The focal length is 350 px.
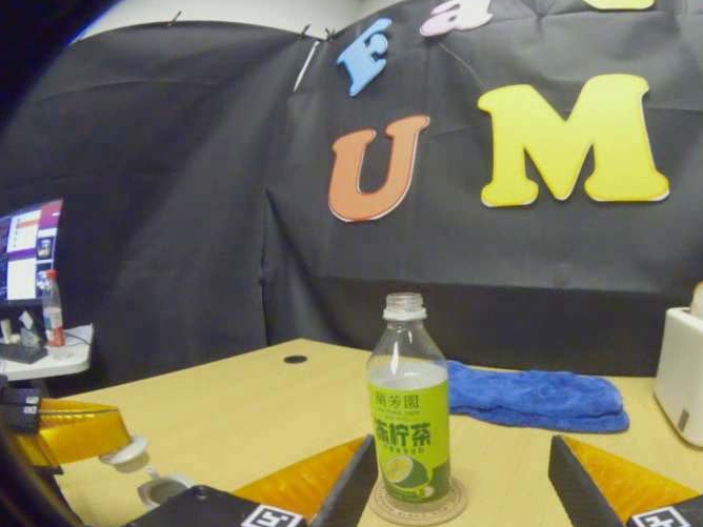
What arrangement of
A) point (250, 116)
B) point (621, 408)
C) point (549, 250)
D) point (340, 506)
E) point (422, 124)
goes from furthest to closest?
point (250, 116), point (422, 124), point (549, 250), point (621, 408), point (340, 506)

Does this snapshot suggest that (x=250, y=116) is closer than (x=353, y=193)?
No

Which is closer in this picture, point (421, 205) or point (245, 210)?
point (421, 205)

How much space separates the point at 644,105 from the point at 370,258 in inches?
28.00

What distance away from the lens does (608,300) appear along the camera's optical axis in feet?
1.387

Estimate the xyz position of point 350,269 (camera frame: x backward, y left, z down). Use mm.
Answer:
(-866, 2, 18)

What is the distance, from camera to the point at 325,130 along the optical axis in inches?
42.45

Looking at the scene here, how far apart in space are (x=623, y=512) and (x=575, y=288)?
52.1 centimetres

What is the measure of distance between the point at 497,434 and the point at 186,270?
1134 millimetres

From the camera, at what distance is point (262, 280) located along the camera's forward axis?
126.5 centimetres

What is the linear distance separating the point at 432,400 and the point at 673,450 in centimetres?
30.6

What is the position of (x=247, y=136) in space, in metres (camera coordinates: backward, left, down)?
(-1.276, 0.470, -0.587)

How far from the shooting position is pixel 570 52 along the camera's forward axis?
496mm

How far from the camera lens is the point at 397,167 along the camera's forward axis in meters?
0.801

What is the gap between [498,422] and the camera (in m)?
0.355

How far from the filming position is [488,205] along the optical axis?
0.609 m

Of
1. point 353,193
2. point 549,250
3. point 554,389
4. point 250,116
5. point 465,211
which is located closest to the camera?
point 554,389

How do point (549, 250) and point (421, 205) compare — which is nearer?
point (549, 250)

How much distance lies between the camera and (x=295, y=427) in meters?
0.395

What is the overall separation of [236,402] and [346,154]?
0.783m

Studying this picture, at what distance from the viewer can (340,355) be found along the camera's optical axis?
0.757m

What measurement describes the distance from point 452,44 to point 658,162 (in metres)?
0.696

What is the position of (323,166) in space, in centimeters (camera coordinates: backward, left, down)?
(-103.1, 10.4, -34.1)
